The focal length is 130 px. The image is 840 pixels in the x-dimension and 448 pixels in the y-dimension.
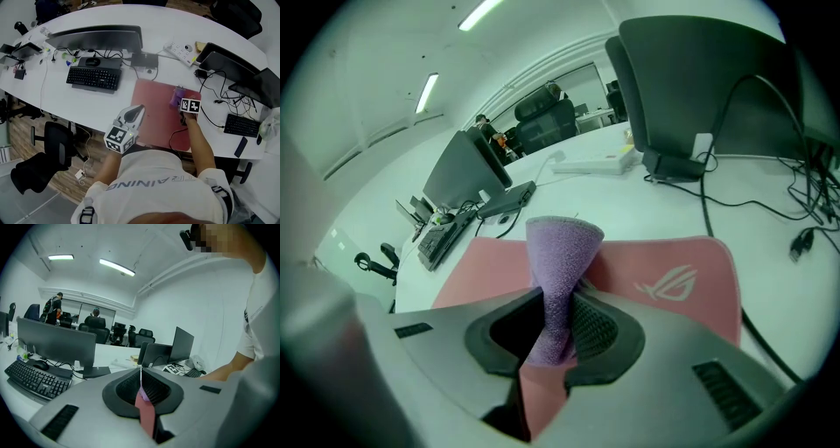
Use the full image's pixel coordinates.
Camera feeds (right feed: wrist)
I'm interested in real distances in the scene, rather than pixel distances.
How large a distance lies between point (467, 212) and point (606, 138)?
61.5cm

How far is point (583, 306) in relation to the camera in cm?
7.9

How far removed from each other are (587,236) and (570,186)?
0.215 meters

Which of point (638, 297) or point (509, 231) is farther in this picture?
point (509, 231)

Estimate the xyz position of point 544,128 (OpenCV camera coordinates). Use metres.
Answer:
(-0.101, -0.699, 0.861)

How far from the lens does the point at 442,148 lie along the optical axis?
2.981 meters

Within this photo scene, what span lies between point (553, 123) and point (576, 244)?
3.318 feet

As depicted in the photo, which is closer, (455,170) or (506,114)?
(455,170)

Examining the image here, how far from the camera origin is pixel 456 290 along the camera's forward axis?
7.94 inches

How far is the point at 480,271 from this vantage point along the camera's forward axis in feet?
0.698

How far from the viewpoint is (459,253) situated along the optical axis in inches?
12.11

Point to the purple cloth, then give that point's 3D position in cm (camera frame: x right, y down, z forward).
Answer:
(563, 248), at (0.4, 2.0, 9.9)

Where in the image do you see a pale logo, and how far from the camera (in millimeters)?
(665, 283), 93 millimeters

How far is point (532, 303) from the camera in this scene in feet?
0.258

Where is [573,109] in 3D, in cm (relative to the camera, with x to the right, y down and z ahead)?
(10.5, -73.3, 70.7)

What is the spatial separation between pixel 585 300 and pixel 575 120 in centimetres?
99.9

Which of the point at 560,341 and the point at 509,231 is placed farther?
the point at 509,231

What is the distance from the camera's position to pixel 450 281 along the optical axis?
23.0 cm

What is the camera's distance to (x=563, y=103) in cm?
69.7
